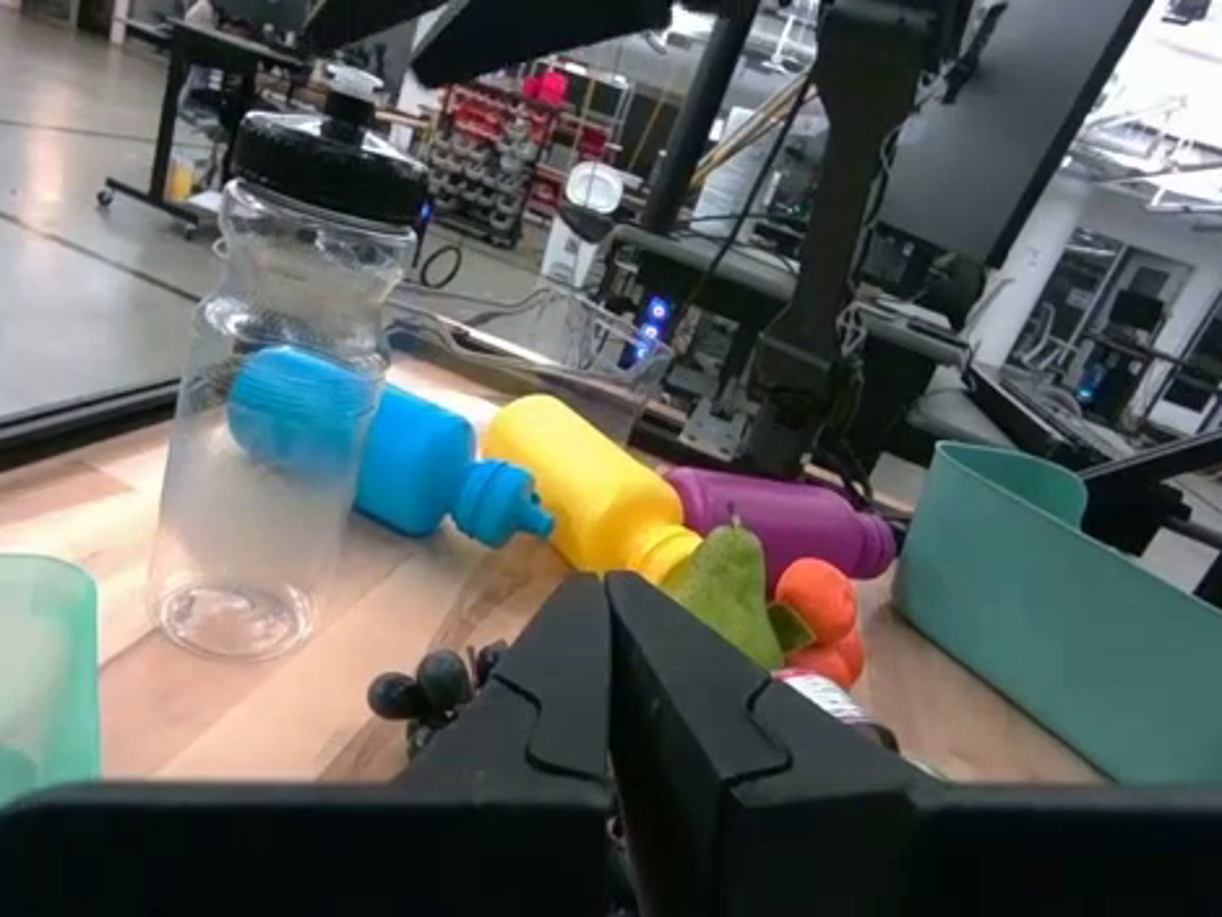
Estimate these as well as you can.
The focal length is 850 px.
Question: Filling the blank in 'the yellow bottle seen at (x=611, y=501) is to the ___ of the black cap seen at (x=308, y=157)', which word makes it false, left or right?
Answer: left

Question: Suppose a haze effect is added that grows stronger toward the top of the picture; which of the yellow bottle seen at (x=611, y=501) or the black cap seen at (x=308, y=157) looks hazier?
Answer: the black cap

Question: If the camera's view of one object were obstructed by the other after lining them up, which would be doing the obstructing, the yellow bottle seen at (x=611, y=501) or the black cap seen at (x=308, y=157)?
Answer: the black cap

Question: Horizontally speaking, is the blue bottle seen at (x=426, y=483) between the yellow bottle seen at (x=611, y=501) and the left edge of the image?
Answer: yes

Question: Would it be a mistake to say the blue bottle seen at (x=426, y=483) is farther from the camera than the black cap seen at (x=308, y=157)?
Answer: no

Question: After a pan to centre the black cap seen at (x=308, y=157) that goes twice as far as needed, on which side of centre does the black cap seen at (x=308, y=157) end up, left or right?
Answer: right

